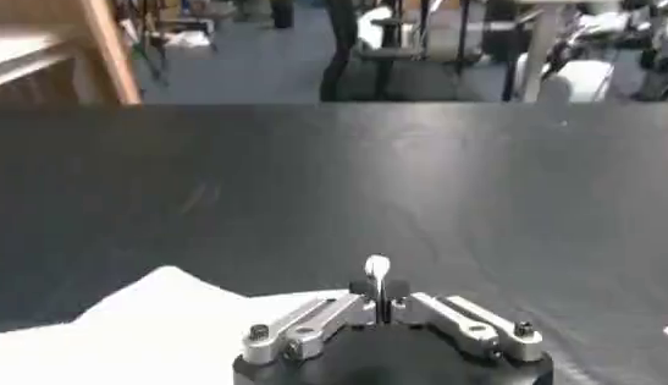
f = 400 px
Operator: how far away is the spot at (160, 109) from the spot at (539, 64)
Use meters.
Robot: About 1.454m.
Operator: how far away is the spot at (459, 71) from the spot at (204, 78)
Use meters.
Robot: About 2.204m.
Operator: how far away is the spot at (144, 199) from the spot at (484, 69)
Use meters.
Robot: About 3.583m.
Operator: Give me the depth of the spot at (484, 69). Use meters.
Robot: About 3.415m.
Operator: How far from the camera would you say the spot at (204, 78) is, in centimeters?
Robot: About 348.2cm.
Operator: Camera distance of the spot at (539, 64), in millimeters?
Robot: About 1484mm.
